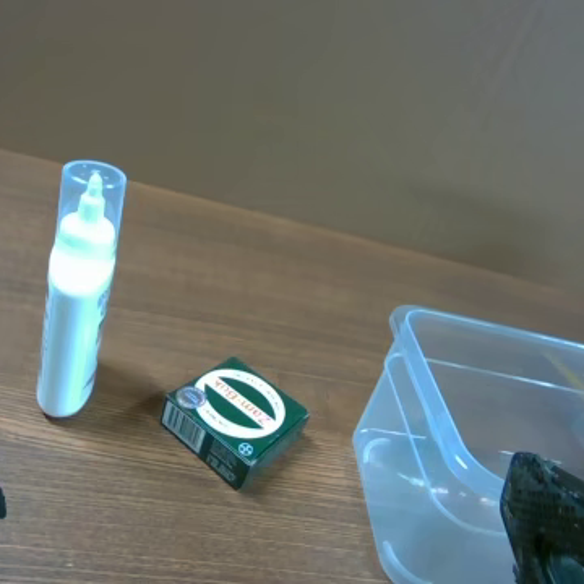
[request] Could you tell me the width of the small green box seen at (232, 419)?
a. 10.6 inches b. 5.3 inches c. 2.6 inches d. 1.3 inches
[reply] c. 2.6 inches
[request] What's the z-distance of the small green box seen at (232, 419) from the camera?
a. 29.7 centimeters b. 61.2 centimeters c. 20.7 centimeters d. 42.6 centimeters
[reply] a. 29.7 centimeters
